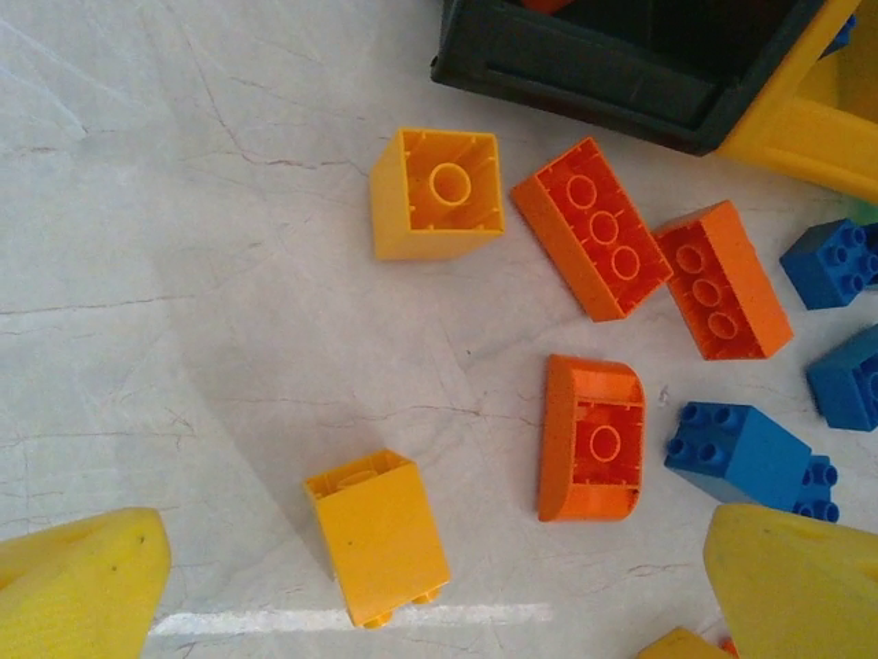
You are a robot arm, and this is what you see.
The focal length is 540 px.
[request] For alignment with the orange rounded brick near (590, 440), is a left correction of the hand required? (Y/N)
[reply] N.
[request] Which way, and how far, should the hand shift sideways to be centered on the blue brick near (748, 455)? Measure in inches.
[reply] 4.8 inches right.
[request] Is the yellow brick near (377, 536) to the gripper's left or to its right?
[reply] Left.
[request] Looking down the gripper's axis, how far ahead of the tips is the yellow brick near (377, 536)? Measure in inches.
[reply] 1.8 inches.
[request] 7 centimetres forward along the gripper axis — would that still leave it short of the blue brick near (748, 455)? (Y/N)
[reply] Y.
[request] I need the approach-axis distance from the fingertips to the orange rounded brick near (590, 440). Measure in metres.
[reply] 0.089 metres.
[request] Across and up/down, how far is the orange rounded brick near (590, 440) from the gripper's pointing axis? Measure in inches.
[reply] 2.2 inches right and 1.9 inches down.
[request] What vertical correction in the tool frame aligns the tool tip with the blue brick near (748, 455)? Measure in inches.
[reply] 2.4 inches down.
